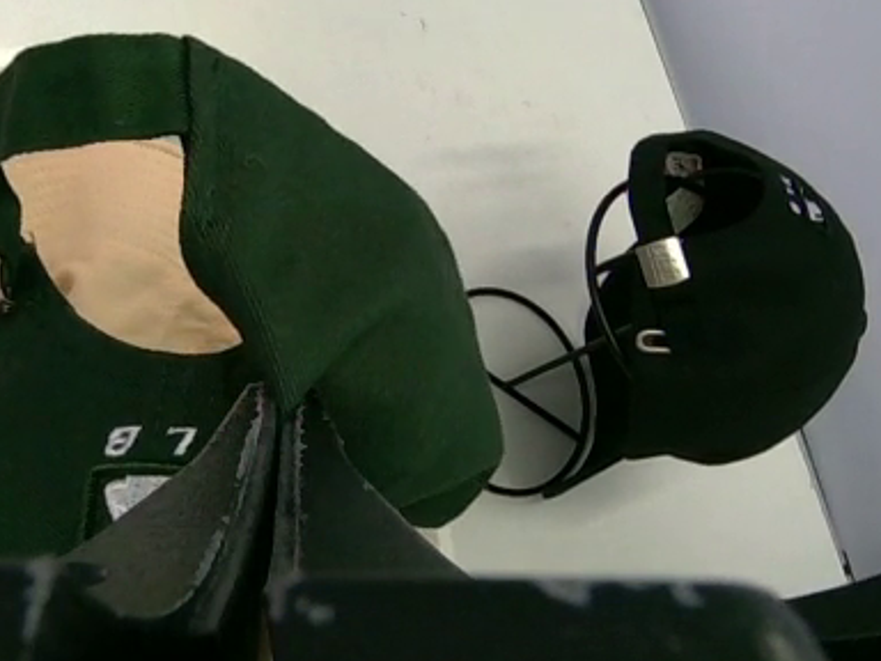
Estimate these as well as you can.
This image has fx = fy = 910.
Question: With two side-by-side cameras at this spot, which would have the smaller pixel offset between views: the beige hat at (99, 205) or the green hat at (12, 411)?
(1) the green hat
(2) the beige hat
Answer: 2

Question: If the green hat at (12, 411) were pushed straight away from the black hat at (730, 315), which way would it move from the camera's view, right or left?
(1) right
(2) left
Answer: 2

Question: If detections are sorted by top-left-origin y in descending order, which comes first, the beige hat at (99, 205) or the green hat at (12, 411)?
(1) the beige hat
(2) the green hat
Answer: 2

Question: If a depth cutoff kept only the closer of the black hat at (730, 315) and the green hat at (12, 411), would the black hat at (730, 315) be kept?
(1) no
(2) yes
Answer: 1

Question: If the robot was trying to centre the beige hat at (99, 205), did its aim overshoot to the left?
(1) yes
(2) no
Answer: 2

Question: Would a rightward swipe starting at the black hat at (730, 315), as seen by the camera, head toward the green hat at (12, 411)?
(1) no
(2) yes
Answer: 1

